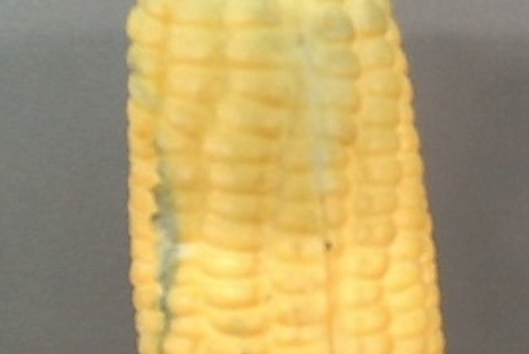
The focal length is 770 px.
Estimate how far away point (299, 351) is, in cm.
11.1
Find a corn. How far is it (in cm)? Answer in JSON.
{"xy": [279, 216], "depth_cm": 10.8}
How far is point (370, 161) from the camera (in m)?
0.110
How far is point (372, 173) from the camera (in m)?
0.110
